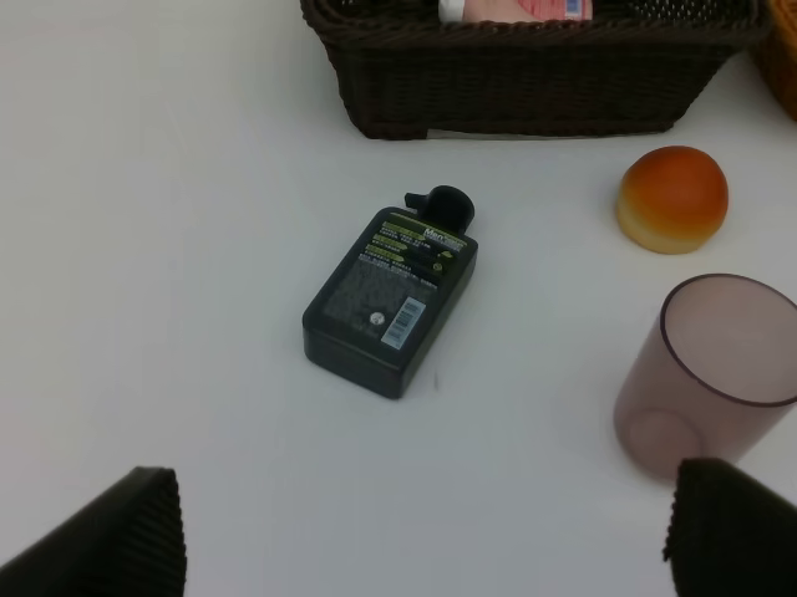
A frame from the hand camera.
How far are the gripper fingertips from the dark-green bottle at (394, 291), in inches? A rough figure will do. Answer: approx 11 inches
